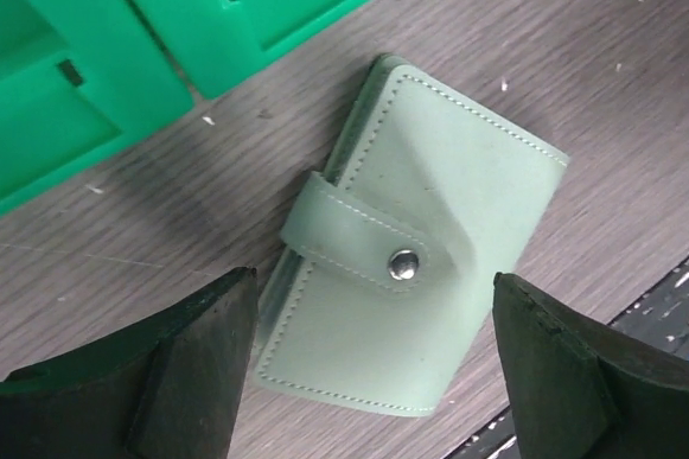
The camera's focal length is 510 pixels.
Q: Should the camera pan right to bring the green bin located at (152, 38) to the centre of the shot?
A: No.
Q: Scanning sideways across the image, starting from which edge, left or right, would the green bin located at (152, 38) turn up later?
A: Right.
